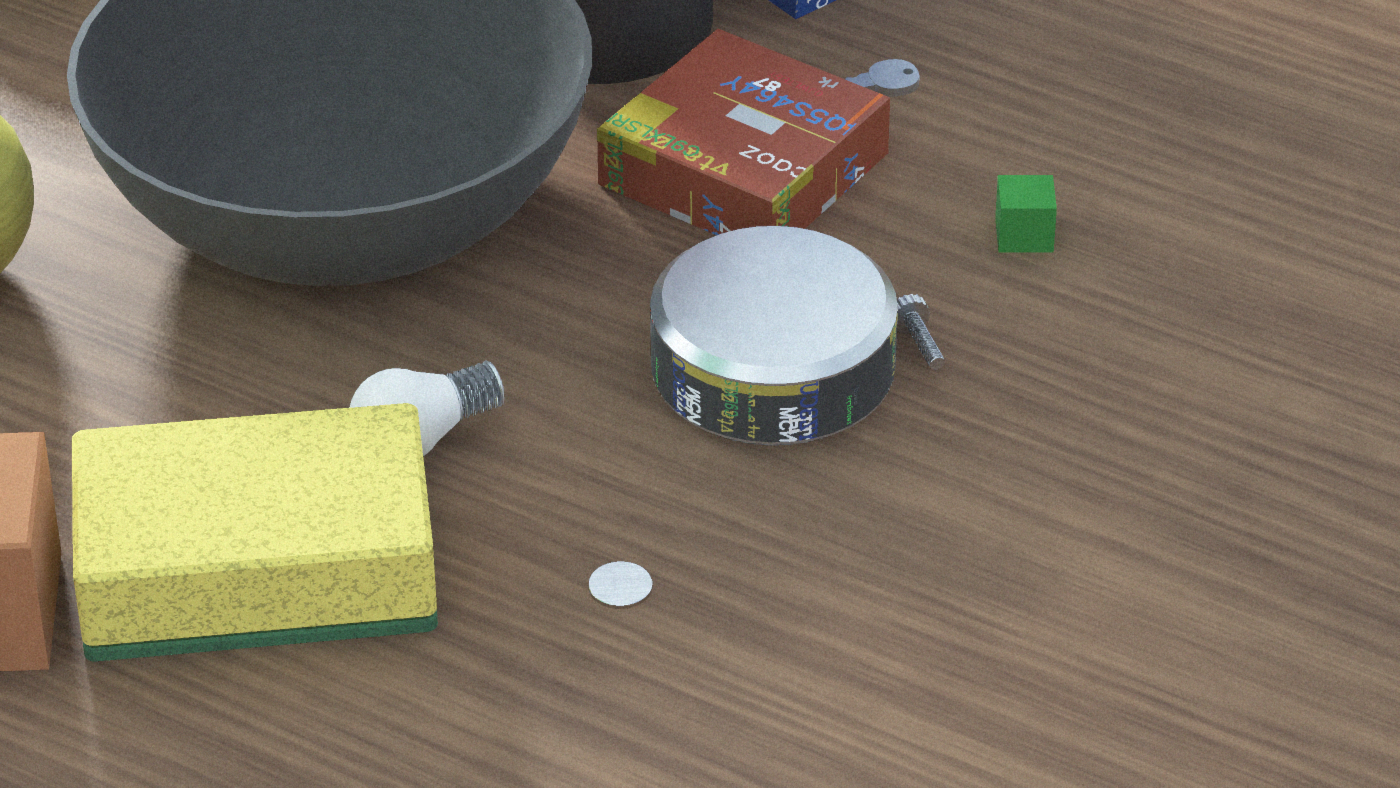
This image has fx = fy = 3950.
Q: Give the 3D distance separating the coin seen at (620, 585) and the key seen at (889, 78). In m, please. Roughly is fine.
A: Roughly 0.3 m.
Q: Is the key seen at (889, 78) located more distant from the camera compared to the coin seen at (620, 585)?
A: Yes.
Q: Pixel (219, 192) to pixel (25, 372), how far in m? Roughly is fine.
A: Roughly 0.1 m.
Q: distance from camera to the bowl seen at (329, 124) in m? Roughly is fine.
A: Roughly 1.5 m.
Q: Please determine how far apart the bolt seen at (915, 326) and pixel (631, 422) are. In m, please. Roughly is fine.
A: Roughly 0.1 m.
